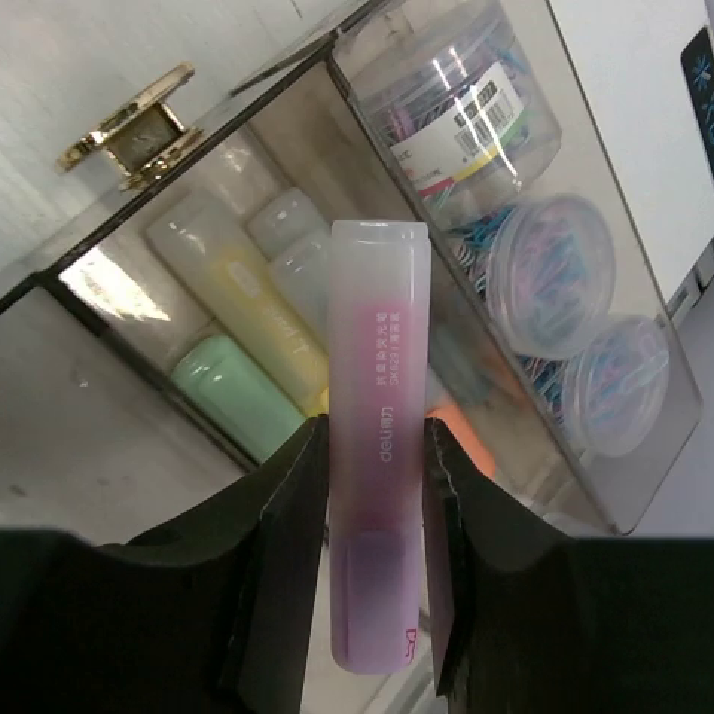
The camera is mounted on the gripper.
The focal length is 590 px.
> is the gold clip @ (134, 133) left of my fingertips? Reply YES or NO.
YES.
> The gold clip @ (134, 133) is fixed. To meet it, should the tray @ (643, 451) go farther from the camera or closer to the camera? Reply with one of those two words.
closer
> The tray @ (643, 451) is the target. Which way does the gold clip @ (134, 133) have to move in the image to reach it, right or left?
right
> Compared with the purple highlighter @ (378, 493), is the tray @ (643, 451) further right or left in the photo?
right
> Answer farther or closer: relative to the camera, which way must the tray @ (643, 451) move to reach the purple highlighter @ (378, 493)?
closer
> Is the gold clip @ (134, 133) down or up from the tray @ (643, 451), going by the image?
up
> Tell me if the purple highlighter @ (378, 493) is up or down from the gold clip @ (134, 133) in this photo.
down
